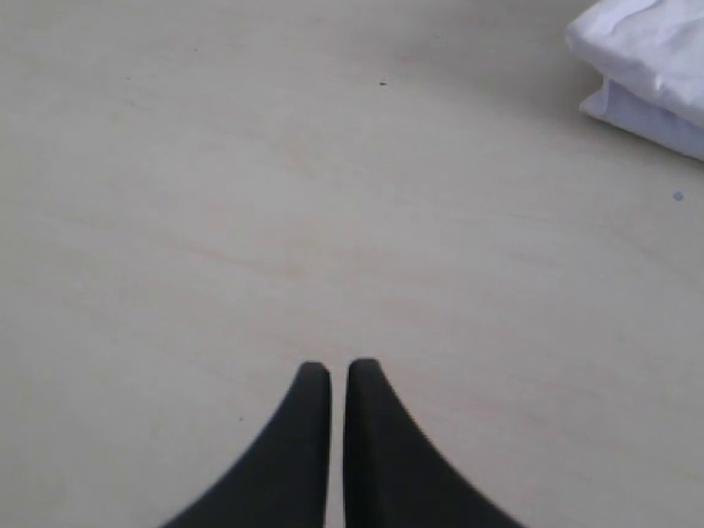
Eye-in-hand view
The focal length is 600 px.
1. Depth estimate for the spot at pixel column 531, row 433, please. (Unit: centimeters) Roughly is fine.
24 cm
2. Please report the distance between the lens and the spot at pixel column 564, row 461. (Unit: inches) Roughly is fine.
9 in
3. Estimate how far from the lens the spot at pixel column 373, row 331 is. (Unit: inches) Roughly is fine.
11 in
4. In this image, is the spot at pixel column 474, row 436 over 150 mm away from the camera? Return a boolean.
True
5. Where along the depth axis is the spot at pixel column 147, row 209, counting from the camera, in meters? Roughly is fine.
0.34 m
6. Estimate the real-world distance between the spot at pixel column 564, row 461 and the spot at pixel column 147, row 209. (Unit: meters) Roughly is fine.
0.25 m
